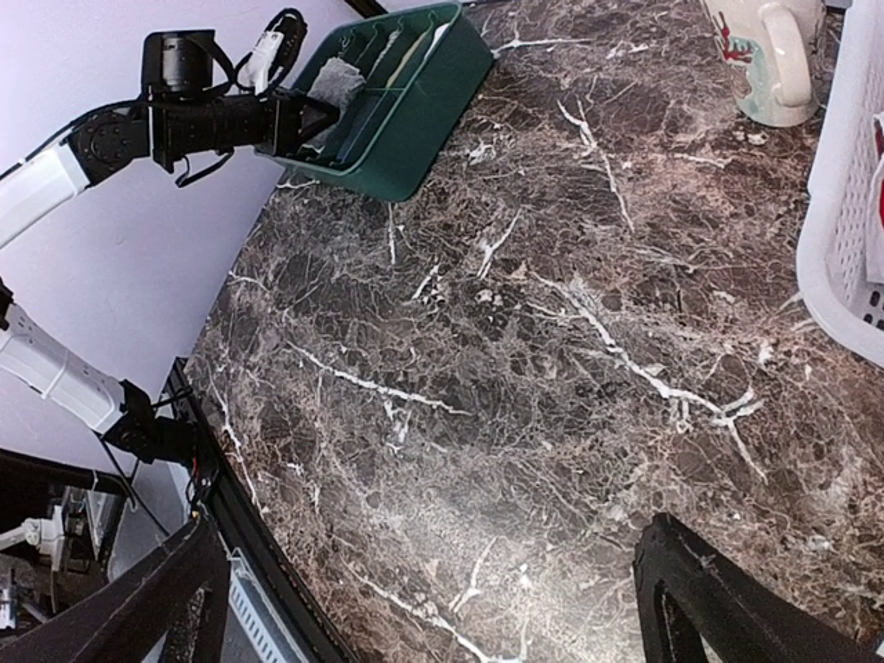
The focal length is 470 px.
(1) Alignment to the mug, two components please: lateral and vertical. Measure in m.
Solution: right: 0.192 metres, up: 0.163 metres
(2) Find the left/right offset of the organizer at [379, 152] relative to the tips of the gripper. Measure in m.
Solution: left: 0.050 metres
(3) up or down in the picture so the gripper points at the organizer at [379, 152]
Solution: up
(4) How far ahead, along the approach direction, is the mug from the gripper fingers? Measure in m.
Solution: approximately 0.186 metres
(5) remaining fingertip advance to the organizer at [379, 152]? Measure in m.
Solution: approximately 0.402 metres
